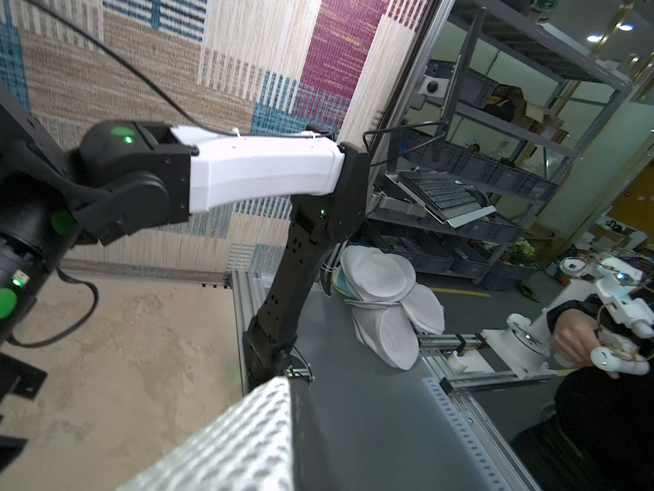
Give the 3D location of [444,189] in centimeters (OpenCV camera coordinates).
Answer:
(30.7, -14.1, 77.9)

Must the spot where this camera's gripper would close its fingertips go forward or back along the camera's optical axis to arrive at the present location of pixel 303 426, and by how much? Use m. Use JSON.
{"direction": "back", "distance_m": 0.024}

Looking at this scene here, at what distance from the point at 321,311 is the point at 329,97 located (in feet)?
1.70

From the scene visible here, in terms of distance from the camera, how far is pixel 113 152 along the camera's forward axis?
16.1 centimetres

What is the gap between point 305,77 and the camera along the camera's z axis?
569mm

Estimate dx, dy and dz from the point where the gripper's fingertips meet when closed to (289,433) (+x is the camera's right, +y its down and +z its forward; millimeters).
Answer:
(3, -4, -26)

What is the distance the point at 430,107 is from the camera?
0.73 m

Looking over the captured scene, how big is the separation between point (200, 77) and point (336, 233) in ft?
1.29

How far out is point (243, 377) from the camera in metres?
0.54

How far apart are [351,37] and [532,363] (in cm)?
91.3

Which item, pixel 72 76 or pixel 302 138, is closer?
pixel 302 138

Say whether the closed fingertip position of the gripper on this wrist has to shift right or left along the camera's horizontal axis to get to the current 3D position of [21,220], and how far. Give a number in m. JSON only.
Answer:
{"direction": "left", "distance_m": 0.161}

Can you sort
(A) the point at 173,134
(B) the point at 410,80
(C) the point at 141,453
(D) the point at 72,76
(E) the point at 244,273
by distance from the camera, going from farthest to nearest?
(E) the point at 244,273 > (B) the point at 410,80 > (D) the point at 72,76 > (C) the point at 141,453 > (A) the point at 173,134

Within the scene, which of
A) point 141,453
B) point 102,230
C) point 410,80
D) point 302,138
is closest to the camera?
point 102,230

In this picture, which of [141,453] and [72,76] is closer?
[141,453]

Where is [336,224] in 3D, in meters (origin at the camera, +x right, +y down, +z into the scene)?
(0.009, -0.028, 0.383)

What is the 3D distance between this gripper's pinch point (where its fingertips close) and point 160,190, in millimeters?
157

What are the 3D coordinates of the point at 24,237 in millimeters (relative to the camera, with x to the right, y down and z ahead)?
(-171, -4, 134)

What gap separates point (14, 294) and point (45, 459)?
0.39m

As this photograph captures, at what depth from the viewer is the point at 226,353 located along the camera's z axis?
1.866 feet

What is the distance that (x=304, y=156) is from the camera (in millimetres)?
290

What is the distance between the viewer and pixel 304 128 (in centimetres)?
62.4

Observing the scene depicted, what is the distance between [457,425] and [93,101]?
0.97 metres

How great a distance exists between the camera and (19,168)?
0.13 metres

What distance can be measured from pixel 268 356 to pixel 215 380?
0.422 ft

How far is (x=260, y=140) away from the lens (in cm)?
25.9

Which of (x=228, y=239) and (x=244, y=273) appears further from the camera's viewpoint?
(x=244, y=273)
